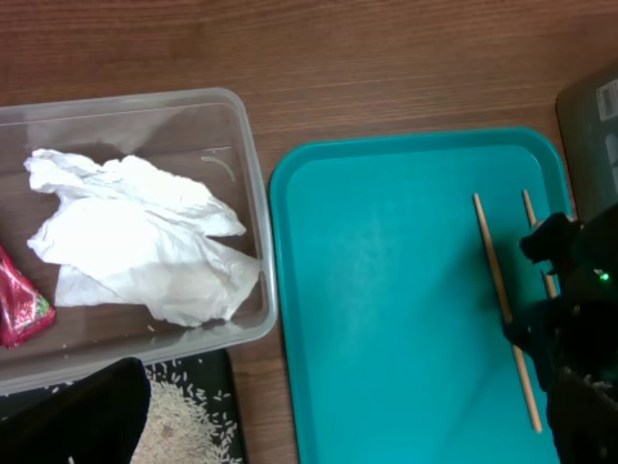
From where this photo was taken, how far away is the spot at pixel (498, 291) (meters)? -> ~0.405 m
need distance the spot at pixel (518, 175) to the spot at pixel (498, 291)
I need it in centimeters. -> ~12.6 cm
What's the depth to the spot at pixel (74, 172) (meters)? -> ~0.360 m
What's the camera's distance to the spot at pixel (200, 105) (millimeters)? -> ~317 mm
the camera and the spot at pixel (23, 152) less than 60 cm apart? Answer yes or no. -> yes
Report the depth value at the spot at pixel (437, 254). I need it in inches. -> ~16.0 in
